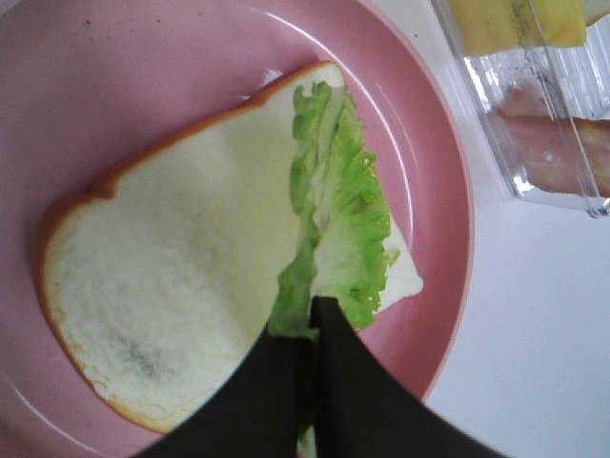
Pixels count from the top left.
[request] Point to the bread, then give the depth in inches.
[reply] x=181, y=267, 6.1 inches
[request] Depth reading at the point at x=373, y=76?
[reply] I'd say 7.9 inches.
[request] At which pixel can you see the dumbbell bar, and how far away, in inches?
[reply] I don't see the dumbbell bar anywhere in the frame.
